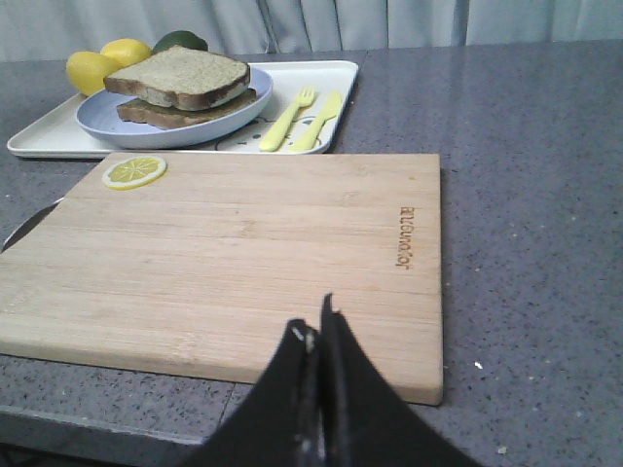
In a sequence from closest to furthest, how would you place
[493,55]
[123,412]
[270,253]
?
[123,412] < [270,253] < [493,55]

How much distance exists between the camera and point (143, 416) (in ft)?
0.873

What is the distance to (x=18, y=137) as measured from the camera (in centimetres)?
56.8

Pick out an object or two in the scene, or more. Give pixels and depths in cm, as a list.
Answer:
- wooden cutting board (244, 253): 34.4 cm
- sandwich (186, 109): 50.5 cm

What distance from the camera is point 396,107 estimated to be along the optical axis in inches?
22.13

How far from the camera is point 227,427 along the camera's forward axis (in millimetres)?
71

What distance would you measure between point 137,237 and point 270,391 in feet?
1.049

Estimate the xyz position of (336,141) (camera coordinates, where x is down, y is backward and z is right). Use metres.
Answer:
(-0.085, -0.506, 0.029)

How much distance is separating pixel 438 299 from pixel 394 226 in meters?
0.076

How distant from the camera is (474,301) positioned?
1.007 feet

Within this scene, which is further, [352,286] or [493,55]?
[493,55]

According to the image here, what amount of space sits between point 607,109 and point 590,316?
310mm

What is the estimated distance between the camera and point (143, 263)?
34.8 cm

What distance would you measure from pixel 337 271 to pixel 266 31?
0.557 meters

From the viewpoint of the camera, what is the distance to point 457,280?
0.323m

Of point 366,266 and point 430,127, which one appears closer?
point 366,266

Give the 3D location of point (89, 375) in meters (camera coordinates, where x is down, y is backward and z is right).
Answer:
(0.092, -0.292, -0.133)

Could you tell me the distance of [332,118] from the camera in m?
0.540
